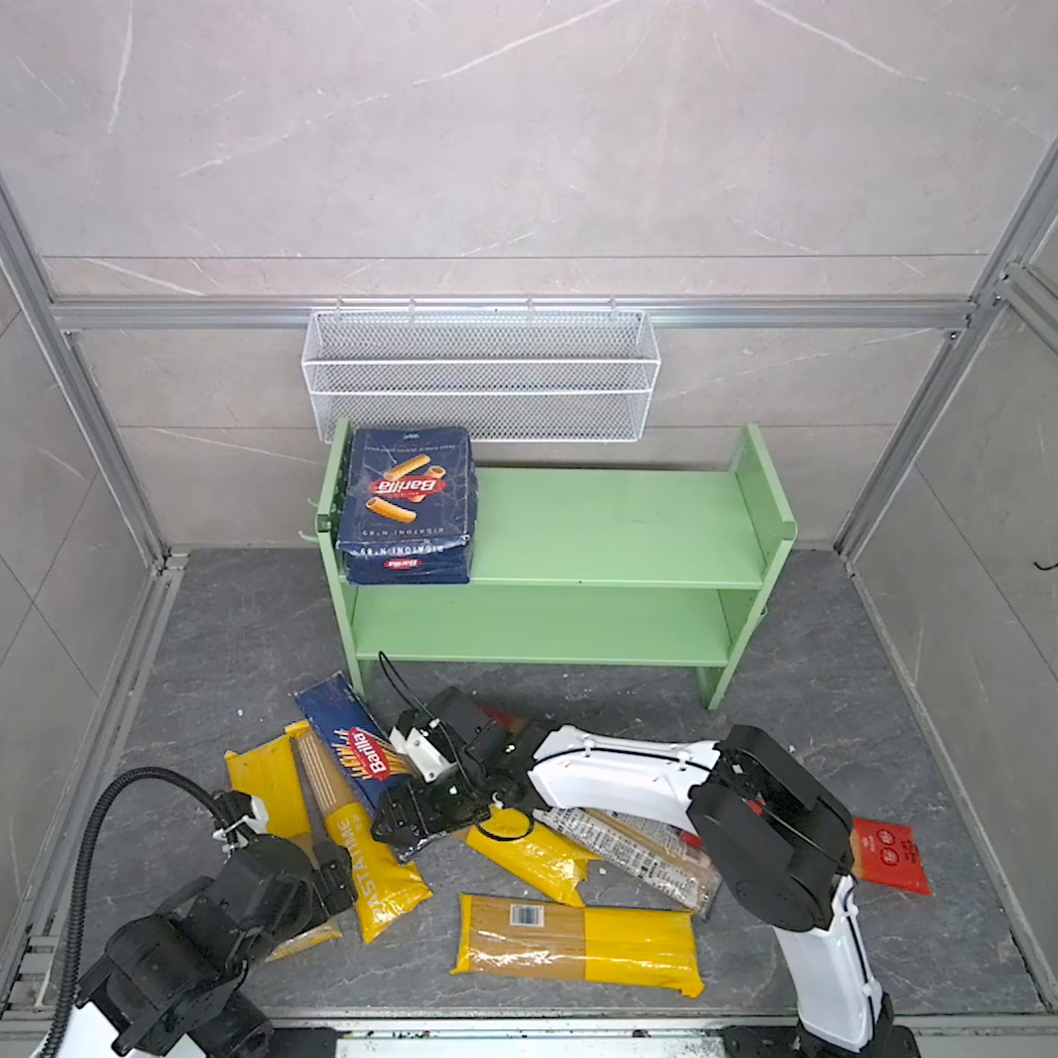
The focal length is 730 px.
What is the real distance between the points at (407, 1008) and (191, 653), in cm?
59.2
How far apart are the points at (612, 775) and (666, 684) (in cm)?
48.7
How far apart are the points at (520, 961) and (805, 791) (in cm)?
40.9
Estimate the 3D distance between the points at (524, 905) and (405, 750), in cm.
22.5
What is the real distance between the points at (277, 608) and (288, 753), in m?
0.275
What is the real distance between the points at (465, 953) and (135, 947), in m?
0.391
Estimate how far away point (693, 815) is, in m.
0.517
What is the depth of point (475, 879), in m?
0.881
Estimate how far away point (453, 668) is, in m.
1.075
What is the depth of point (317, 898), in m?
0.677
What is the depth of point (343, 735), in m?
0.934
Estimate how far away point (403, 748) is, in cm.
85.7
